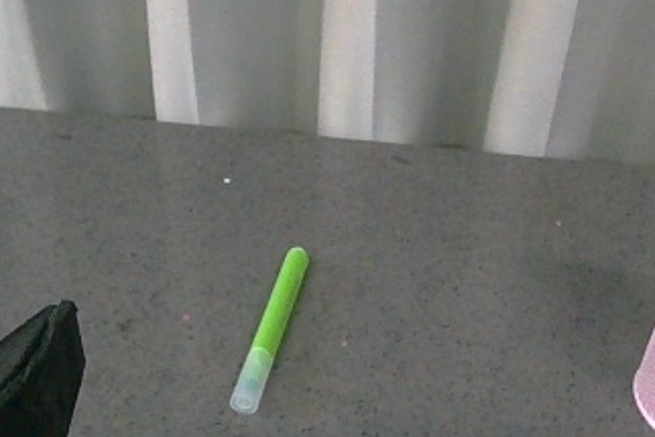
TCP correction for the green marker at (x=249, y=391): left by 5.1cm, down by 25.8cm
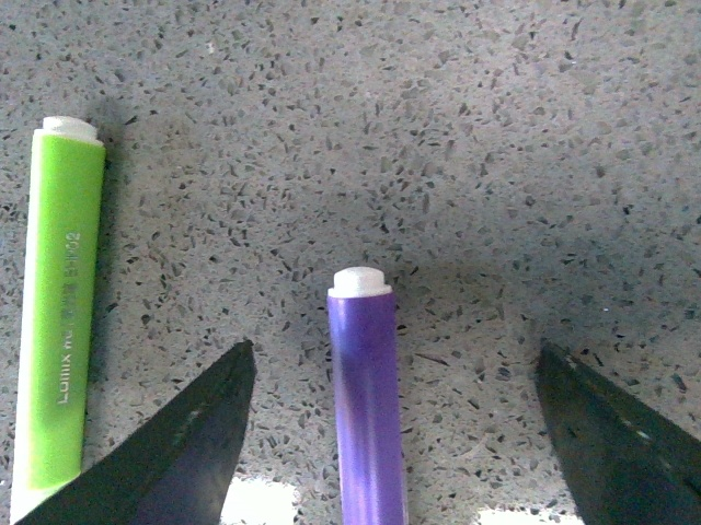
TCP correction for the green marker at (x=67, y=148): left by 8.1cm, up by 4.1cm
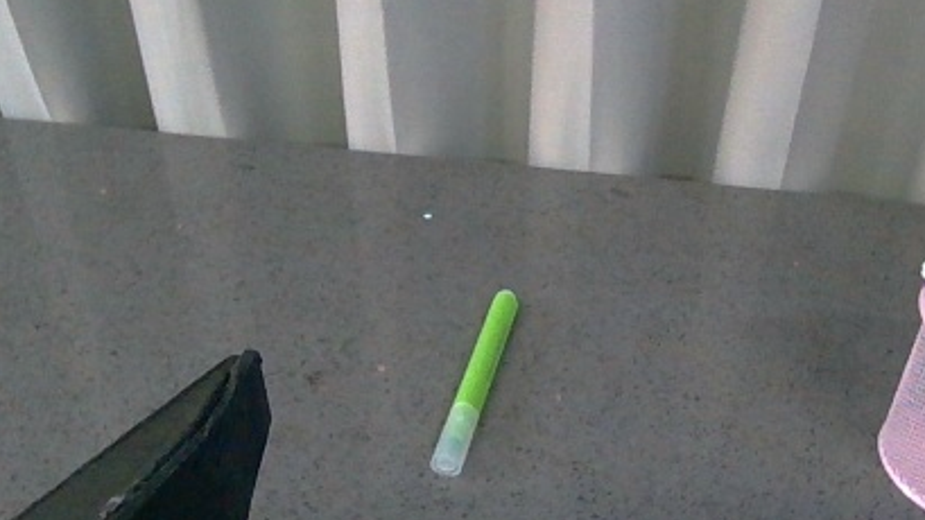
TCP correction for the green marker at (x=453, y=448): left by 5.1cm, down by 25.6cm
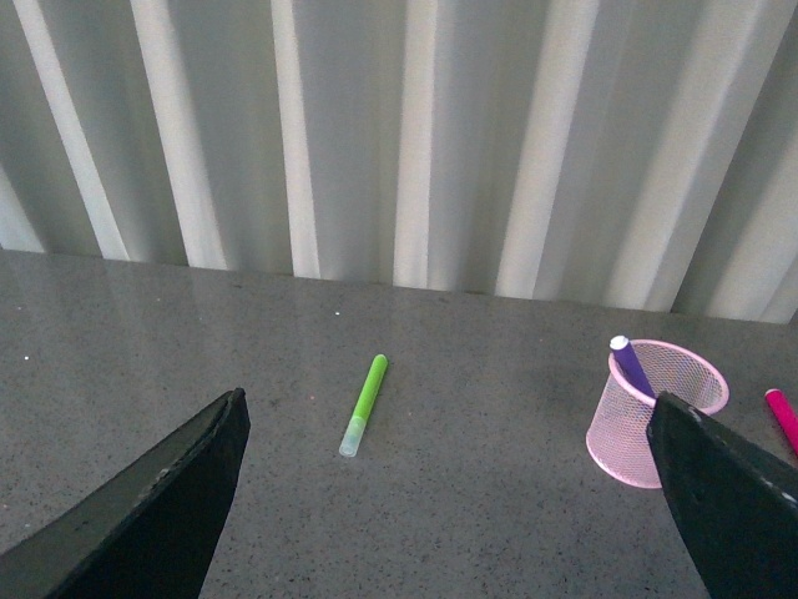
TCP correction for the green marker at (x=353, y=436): left by 4.9cm, down by 25.5cm
